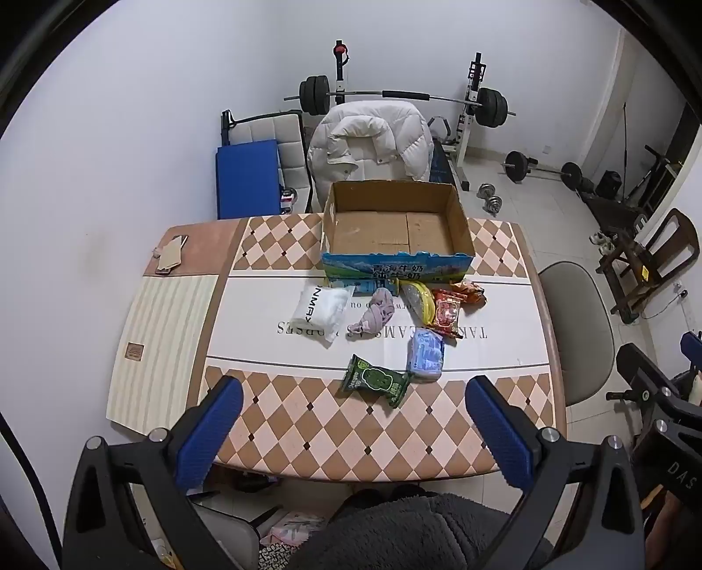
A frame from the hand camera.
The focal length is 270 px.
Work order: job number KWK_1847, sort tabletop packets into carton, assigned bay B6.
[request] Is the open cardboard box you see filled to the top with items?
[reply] No, it looks empty.
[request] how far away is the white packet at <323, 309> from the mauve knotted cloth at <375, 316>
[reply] Straight line: 105 millimeters.
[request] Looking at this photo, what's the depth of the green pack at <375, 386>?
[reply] It's about 465 millimeters away.
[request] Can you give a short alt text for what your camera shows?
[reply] Packets and open box on patterned table
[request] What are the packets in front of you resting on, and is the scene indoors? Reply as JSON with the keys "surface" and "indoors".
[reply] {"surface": "table with a patterned covering", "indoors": true}
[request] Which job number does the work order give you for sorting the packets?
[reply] The job number is KWK_1847.
